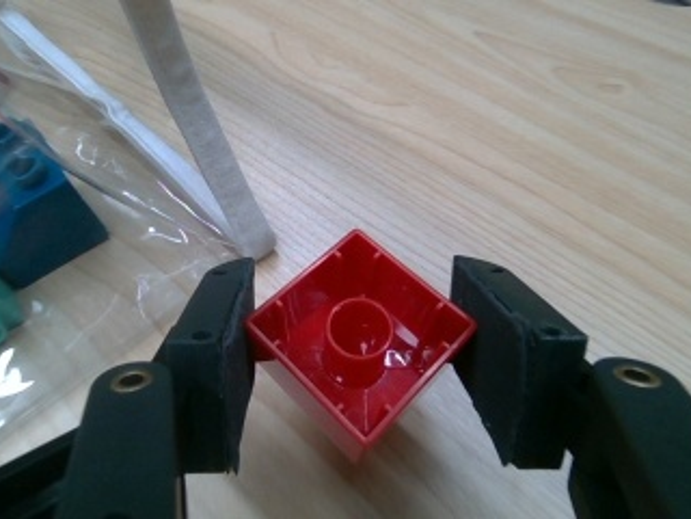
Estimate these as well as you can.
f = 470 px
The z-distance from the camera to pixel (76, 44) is 8 in.
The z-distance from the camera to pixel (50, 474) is 2 in.
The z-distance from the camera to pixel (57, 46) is 8 in.
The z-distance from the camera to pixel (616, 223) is 6 in.
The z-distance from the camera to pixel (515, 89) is 8 in.
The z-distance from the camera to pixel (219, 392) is 3 in.
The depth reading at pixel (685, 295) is 6 in.
